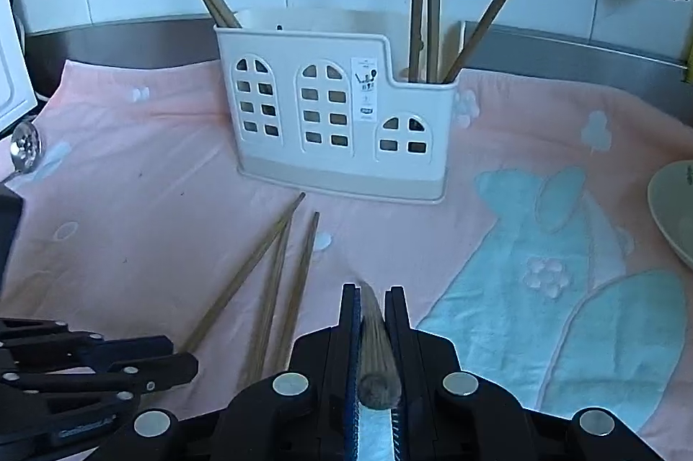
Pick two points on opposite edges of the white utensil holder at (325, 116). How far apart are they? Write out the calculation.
Physical span ≈ 15.6 cm
Edge pixels: (326, 191), (339, 10)
Apparent span = √((339 - 326)² + (191 - 10)²) = 181 px
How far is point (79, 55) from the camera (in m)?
0.549
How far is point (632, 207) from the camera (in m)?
0.357
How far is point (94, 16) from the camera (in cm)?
52.8
